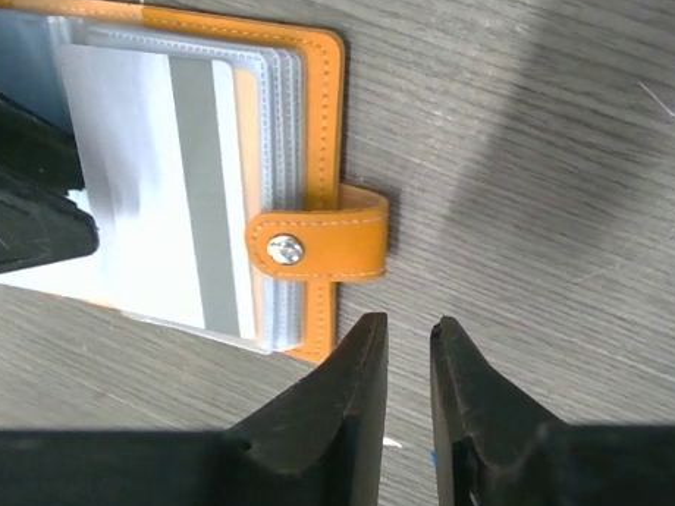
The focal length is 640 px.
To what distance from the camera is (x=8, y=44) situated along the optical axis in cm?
19.5

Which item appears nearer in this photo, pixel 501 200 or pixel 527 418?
pixel 527 418

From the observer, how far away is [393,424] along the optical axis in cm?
21.5

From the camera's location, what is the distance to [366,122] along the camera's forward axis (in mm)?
170

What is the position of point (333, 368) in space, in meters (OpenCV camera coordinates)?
(0.000, 0.019, 0.107)

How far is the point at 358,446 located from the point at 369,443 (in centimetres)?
1.6

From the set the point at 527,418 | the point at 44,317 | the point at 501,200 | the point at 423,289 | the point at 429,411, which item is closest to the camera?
the point at 527,418

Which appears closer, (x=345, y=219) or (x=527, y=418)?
(x=527, y=418)

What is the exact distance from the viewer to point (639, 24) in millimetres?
134

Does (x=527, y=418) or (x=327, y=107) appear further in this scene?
(x=327, y=107)

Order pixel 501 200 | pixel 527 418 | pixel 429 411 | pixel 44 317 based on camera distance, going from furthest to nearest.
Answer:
pixel 44 317 > pixel 429 411 > pixel 501 200 > pixel 527 418

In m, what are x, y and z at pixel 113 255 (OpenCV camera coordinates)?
(-0.069, 0.001, 0.209)

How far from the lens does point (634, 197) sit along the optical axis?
15.1 centimetres

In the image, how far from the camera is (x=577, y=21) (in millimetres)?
139

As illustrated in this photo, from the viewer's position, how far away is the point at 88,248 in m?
0.188

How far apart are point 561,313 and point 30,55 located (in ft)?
0.555

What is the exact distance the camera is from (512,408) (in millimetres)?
86

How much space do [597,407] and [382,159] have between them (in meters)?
0.098

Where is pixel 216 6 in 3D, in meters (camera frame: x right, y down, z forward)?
(-0.031, -0.065, 0.172)

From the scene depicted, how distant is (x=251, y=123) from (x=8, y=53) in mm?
81

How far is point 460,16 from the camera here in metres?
0.149

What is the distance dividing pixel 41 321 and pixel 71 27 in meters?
0.120

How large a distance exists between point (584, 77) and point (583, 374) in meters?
0.087
